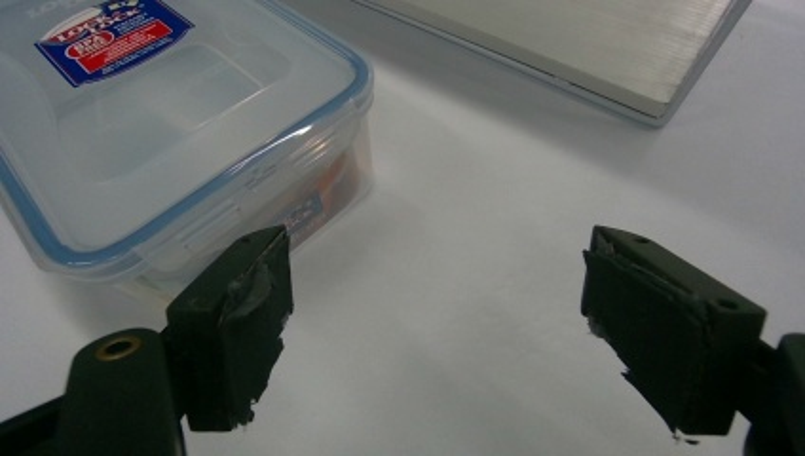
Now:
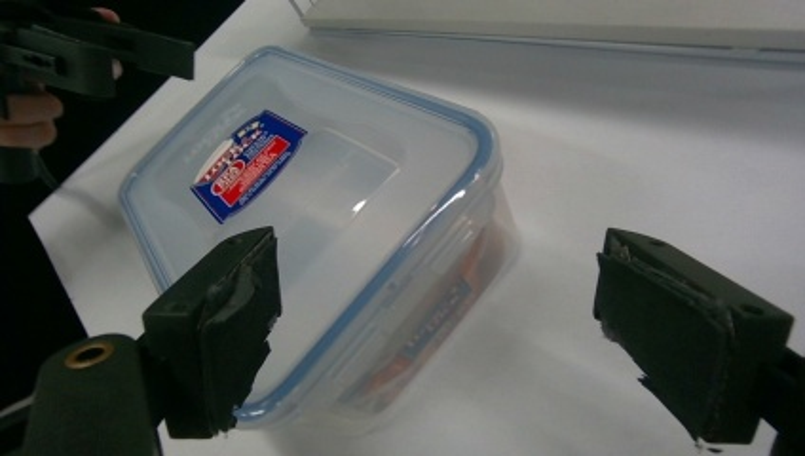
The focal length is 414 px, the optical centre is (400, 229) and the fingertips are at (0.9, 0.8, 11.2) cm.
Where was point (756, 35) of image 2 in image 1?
[573, 72]
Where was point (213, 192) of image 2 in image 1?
[68, 55]
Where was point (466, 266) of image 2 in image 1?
[323, 183]
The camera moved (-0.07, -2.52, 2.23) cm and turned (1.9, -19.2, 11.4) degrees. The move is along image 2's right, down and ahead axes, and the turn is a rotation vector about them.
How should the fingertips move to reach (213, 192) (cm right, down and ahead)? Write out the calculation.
Match in image 1: (68, 55)
Lens distortion: small
With the camera's turn undone = (68, 55) rotated by (-1.9, 19.2, -11.4) degrees = (235, 144)
Disparity in y = 144 - 192 = -48 px
Pixels from centre = 144 - 229 = -85 px
Depth = (focal length * move down - pixels from centre * move ahead) / disparity = (414 * (-2.52) - (-85) * 2.23) / (-48) = (-1043.28 - (-189.55)) / (-48) = -853.73 / (-48) = 17.8 cm
Right of the camera = (x - centre x) * depth / focal length = (213 - 400) * 17.8 / 414 = -8.0 cm
Down from the camera = (y - centre y) * depth / focal length = (192 - 229) * 17.8 / 414 = -1.6 cm
Offset = (right, down, depth) - fingertips = (-8.0, -1.6, 17.8) - (0.9, 0.8, 11.2) = (-8.9, -2.4, 6.6) cm
If I closed now, would that point be between the fingertips? no
